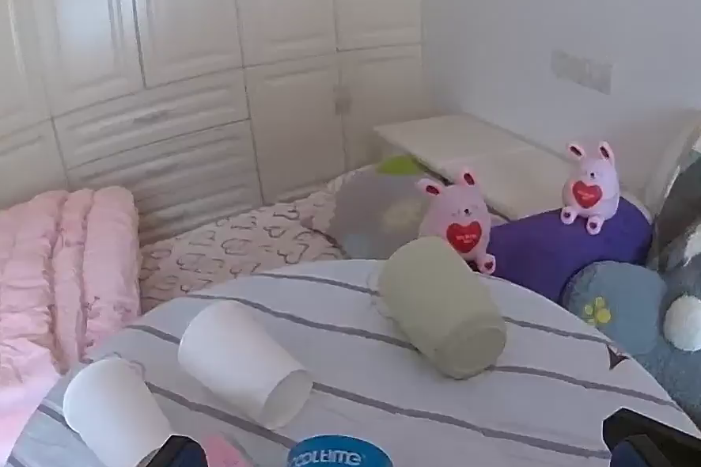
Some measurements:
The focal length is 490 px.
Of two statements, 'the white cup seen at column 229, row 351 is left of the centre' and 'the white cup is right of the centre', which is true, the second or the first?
The first.
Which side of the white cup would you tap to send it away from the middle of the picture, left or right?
Right.
